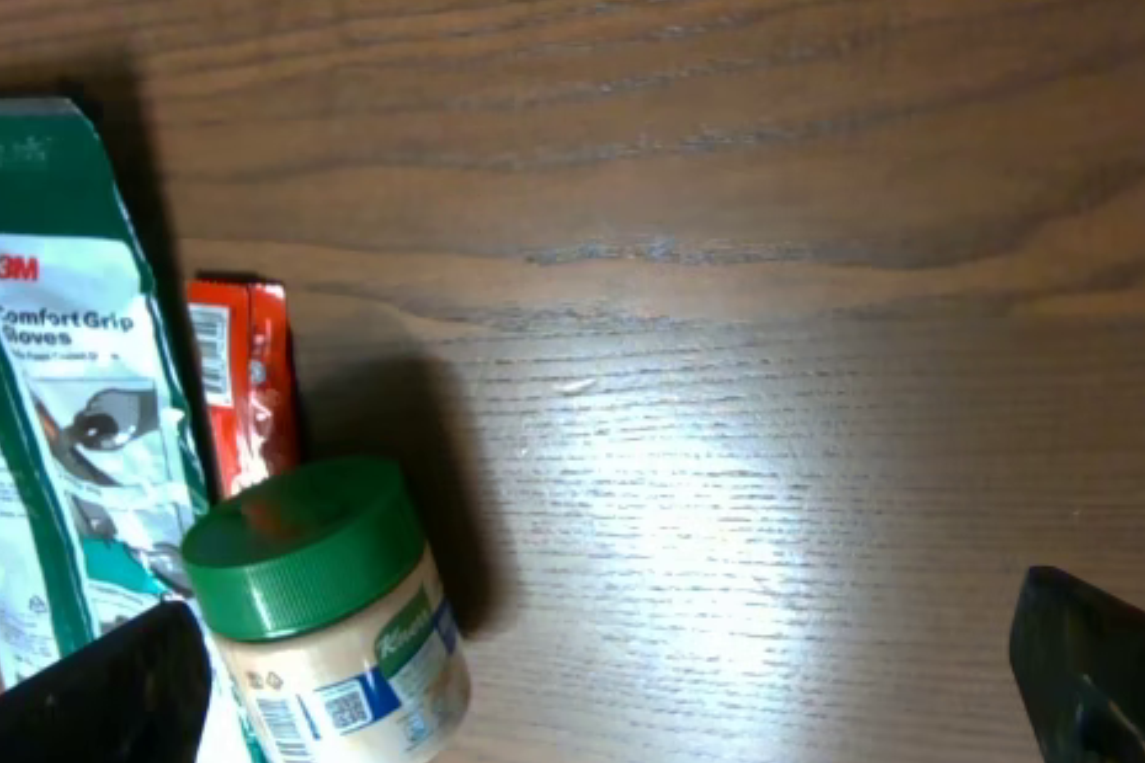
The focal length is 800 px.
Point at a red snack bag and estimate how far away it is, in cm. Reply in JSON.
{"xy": [237, 308], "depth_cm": 25.2}
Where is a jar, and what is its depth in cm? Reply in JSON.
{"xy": [309, 555], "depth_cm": 21.1}
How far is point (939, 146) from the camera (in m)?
0.186
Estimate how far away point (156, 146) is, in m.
0.242
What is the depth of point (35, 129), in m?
0.234
